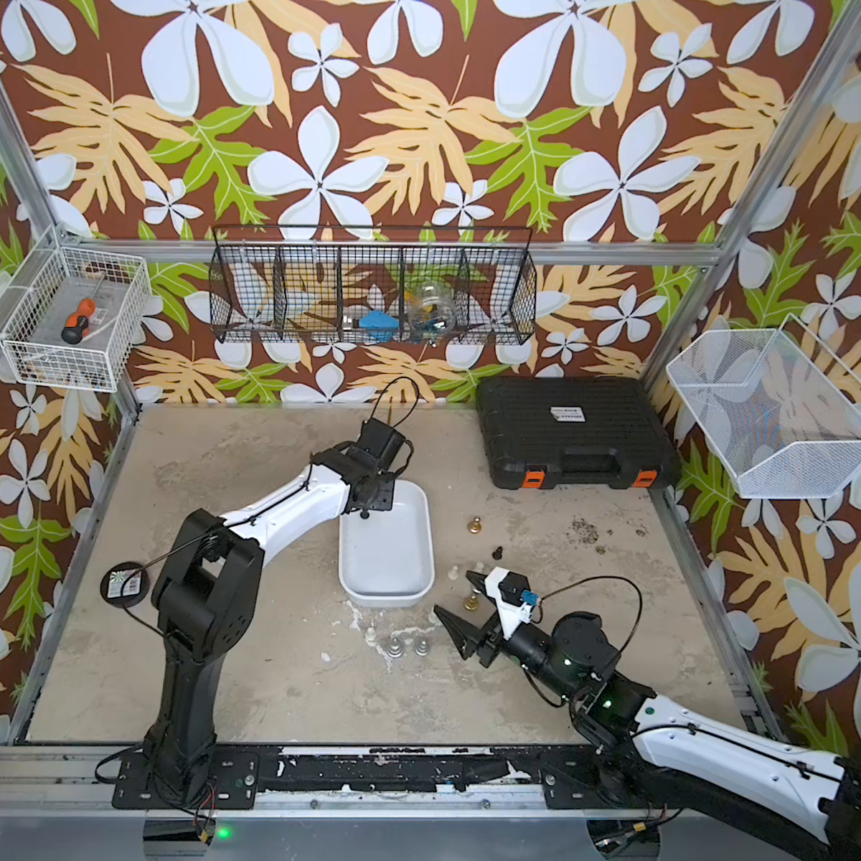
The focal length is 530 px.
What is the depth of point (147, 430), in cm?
120.5
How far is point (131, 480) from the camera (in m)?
1.121
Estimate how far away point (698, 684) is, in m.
0.851
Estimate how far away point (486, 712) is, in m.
0.824
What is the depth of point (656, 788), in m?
0.620
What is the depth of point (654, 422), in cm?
111.9
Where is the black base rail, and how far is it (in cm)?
(569, 776), 75.7 cm
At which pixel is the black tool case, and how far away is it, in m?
(557, 432), 1.107 m
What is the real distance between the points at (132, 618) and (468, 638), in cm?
41.5
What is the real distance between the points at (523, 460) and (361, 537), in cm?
35.1
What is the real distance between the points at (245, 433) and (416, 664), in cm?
62.3
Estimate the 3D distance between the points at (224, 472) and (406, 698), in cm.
57.6
